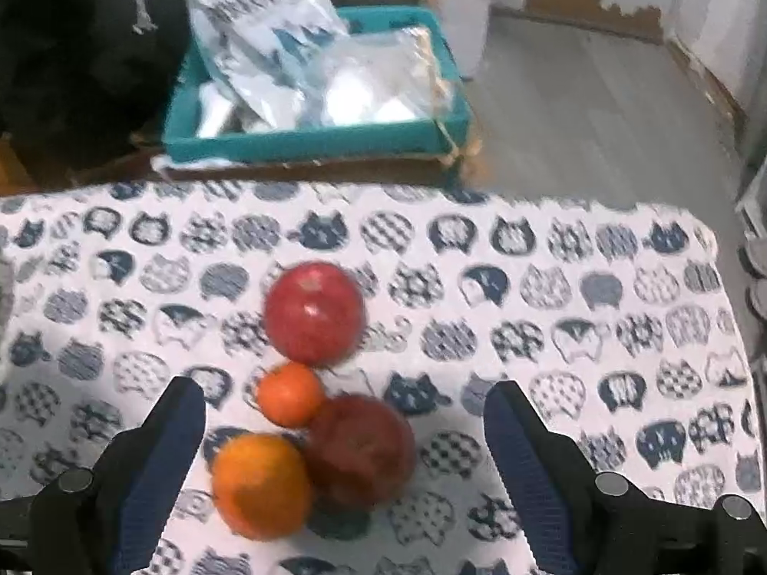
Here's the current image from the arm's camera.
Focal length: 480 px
(1) Is the dark red apple near (x=315, y=305) wider than 0.052 m across?
Options: Yes | No
Solution: Yes
(2) In the wrist camera image, which vertical direction is the dark red apple near (x=315, y=305) from the orange near (x=259, y=479)? Reply with down or up.
Options: down | up
Solution: up
